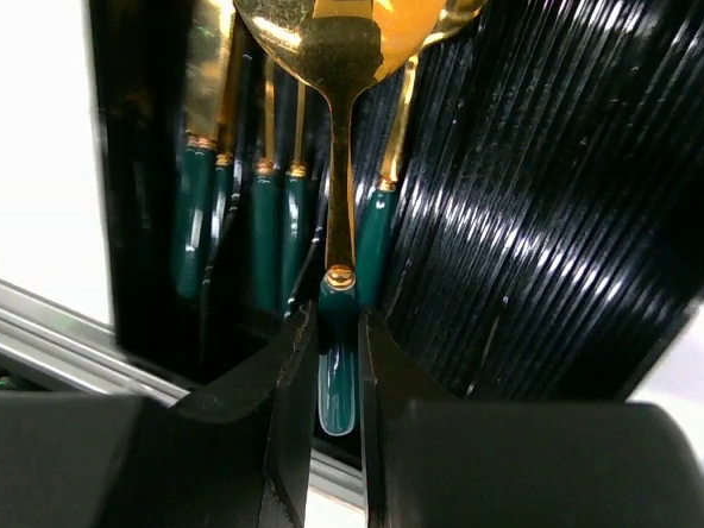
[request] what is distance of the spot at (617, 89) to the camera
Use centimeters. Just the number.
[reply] 15.2
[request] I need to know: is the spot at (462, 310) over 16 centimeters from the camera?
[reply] Yes.
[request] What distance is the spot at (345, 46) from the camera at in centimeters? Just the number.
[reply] 12.7
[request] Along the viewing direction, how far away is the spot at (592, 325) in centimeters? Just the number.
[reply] 19.4
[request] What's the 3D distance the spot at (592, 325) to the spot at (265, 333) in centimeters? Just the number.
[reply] 16.2
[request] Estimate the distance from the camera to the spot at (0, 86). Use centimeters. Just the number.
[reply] 25.1
